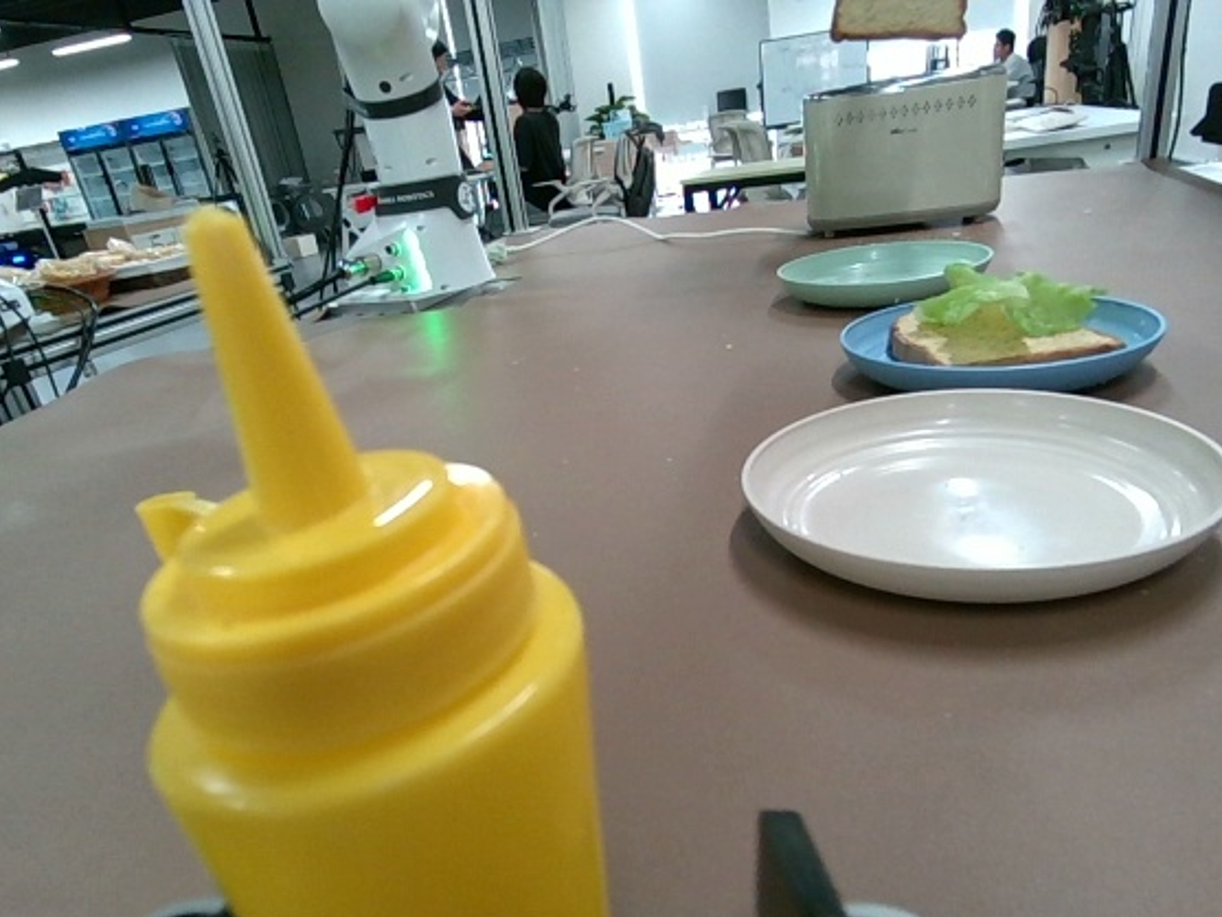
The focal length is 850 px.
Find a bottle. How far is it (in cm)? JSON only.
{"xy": [380, 746], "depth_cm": 8.2}
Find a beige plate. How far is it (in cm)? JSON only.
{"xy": [994, 494], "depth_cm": 38.9}
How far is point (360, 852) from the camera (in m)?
0.09
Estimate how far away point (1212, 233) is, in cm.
85.7
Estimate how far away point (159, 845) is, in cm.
26.0
